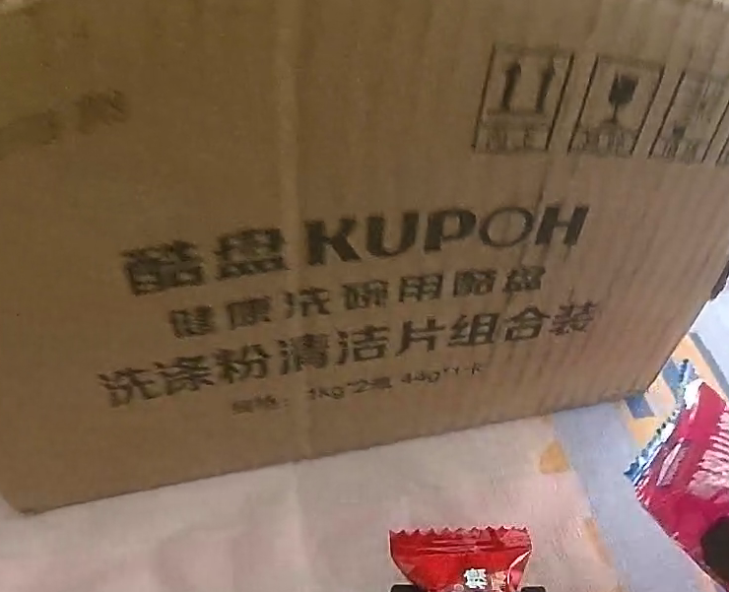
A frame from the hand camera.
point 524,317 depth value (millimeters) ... 158
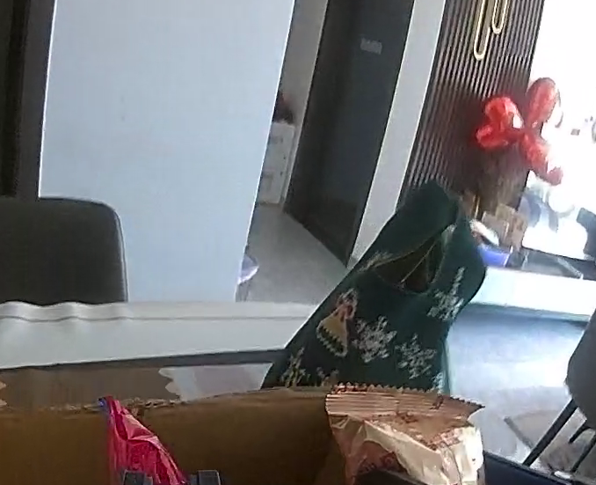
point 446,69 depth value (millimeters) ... 2496
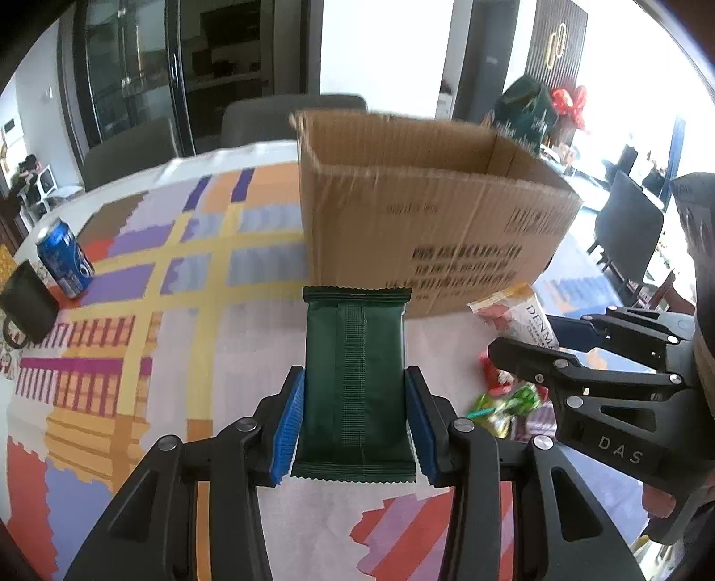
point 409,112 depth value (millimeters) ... 1140
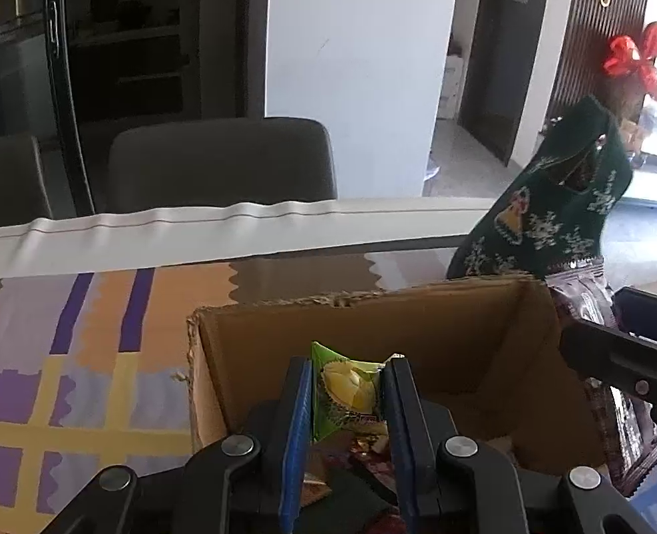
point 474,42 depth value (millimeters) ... 2946
